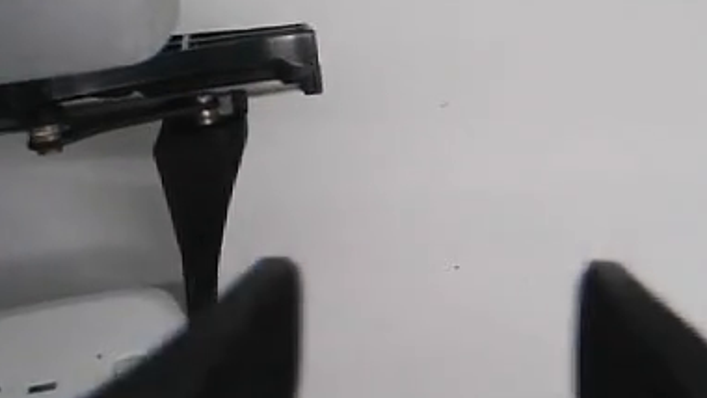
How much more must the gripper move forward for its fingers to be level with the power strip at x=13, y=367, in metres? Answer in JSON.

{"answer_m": 0.123}

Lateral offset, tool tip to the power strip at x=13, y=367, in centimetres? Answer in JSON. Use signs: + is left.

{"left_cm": 11.9}

